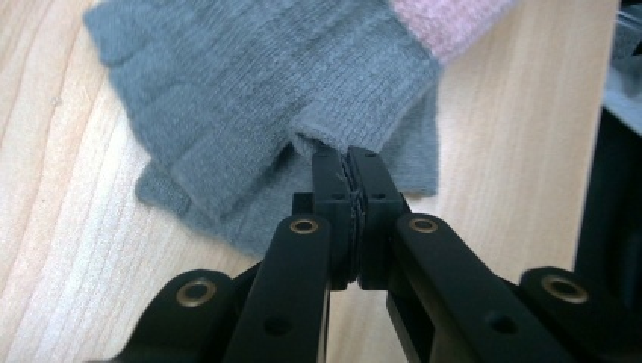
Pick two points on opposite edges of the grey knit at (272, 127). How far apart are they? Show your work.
Real size ≈ 12.7 cm
Edge pixels: (132, 127), (433, 127)
Apparent size = 433 − 132 = 301 px
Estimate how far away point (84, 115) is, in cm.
13.4
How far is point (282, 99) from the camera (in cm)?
11.7
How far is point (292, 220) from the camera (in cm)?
7.9
